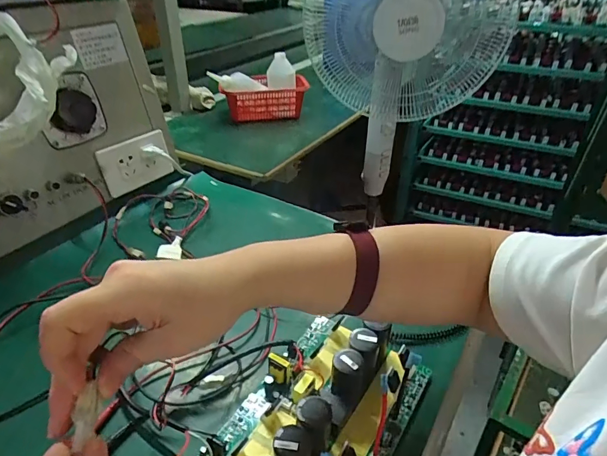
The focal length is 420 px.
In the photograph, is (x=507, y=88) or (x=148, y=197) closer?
(x=148, y=197)

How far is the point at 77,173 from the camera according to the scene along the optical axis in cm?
58.6

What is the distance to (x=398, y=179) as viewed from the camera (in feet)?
4.85

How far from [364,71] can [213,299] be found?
656 millimetres

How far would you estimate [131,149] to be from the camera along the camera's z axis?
638 mm

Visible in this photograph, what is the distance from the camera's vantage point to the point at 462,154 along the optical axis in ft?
4.66

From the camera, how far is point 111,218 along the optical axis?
610 millimetres

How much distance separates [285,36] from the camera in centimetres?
147.3

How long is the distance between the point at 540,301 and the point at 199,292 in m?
0.23

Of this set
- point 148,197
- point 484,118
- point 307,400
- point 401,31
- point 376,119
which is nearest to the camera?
point 307,400

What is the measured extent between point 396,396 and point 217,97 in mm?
859

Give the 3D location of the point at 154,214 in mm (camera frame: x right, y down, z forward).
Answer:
(-237, -22, 672)

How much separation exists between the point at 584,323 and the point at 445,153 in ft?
4.09

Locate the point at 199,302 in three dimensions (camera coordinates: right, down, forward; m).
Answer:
(-0.065, 0.046, 0.262)

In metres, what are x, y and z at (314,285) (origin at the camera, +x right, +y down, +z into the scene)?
(0.008, 0.041, 0.305)

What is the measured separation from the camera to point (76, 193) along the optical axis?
1.940 feet

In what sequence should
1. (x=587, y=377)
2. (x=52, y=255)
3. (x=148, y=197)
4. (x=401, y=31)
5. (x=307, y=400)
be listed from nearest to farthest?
(x=587, y=377), (x=307, y=400), (x=52, y=255), (x=148, y=197), (x=401, y=31)

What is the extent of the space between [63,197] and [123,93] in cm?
17.5

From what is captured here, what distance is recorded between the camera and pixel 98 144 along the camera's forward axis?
0.61m

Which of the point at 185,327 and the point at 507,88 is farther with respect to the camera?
the point at 507,88

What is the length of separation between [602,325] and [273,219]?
46.7cm

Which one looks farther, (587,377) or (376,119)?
(376,119)

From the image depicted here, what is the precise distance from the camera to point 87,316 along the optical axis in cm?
22.4
